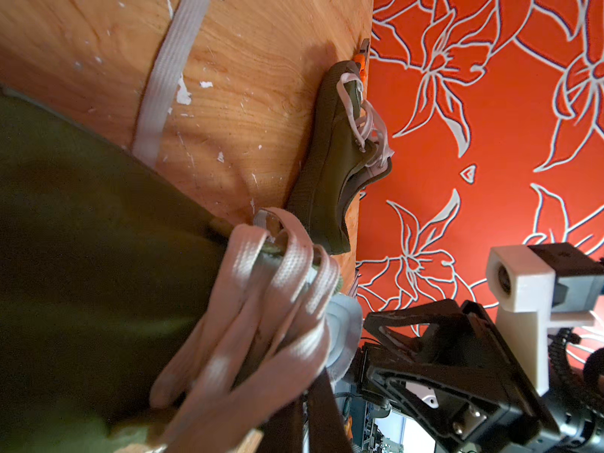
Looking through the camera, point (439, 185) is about 652 mm away.
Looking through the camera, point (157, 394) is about 93 mm away.
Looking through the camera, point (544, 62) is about 524 mm away.
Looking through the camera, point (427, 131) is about 639 mm away.
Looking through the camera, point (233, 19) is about 173 mm away.
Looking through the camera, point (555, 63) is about 517 mm away.
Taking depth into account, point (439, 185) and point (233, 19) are 628 mm apart.
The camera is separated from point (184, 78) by 144 mm.
